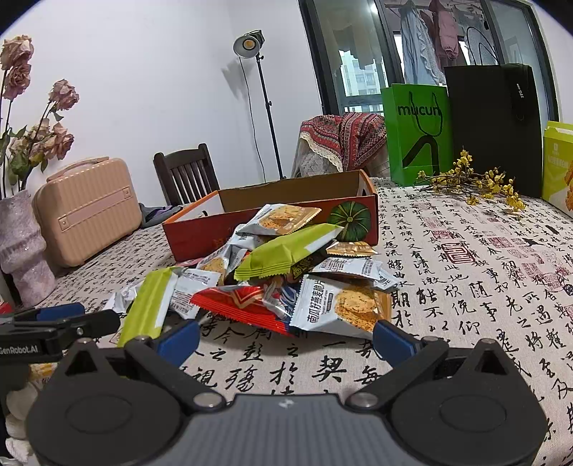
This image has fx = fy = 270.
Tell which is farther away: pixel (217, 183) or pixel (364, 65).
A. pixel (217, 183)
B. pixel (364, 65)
B
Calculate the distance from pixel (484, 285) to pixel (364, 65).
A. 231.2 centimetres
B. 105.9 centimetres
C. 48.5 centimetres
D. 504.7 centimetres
A
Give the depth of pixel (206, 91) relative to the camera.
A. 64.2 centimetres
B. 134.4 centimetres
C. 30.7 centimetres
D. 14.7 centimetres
B
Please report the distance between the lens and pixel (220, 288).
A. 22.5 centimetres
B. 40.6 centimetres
A
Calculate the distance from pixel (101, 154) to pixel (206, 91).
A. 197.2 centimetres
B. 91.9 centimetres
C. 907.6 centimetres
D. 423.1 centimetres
B
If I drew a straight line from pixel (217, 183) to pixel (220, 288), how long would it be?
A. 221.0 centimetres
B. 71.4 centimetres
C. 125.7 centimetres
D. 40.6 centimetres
C
